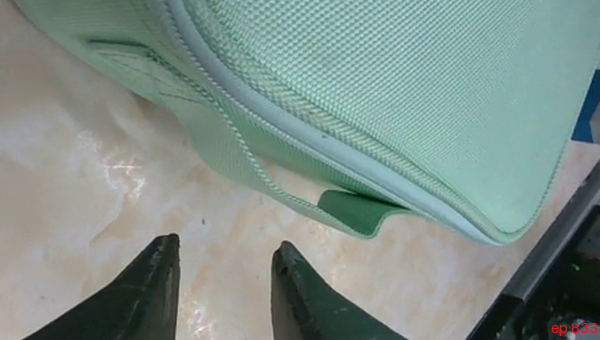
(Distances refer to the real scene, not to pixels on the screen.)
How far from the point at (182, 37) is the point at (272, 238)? 7.3 inches.
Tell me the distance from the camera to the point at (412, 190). 7.3 inches.
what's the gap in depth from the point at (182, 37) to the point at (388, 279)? 10.5 inches.
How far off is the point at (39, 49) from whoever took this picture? 7.4 inches.
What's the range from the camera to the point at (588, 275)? 24.1 inches.
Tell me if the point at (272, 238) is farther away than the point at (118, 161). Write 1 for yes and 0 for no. 1
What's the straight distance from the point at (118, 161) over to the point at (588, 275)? 21.3 inches.
